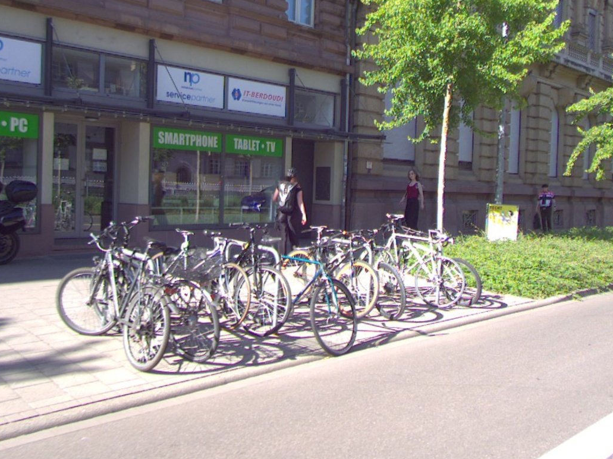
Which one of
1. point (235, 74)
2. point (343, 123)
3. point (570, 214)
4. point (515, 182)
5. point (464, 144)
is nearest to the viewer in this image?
point (235, 74)

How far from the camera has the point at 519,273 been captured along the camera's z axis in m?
9.78

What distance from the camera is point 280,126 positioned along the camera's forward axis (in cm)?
1380

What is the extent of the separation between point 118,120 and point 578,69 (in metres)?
20.2

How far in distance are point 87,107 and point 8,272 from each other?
11.7 feet

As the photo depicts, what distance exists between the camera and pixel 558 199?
80.1ft

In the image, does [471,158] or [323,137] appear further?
[471,158]

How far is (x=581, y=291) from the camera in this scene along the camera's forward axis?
31.6ft

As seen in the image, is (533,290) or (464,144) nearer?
(533,290)

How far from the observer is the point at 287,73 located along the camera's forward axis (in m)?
13.9

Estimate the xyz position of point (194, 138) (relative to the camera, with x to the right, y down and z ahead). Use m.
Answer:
(-2.38, -1.86, 12.22)

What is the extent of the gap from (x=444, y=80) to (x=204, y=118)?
4.86 meters

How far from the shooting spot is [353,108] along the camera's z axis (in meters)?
15.6

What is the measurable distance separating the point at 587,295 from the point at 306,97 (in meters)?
9.06

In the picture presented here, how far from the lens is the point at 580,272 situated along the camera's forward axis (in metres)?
10.1

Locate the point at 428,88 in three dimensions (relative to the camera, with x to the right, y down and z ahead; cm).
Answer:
(231, -259, 1135)

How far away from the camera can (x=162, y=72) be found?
37.6ft

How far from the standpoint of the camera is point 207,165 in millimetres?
16249

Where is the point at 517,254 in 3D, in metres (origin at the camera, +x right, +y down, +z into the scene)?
(3.59, 0.39, 10.54)

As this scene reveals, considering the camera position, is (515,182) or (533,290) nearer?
(533,290)

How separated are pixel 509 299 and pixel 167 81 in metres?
7.41

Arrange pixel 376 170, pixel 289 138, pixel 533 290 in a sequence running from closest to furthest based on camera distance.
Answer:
pixel 533 290 → pixel 289 138 → pixel 376 170

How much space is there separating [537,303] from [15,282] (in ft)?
23.5
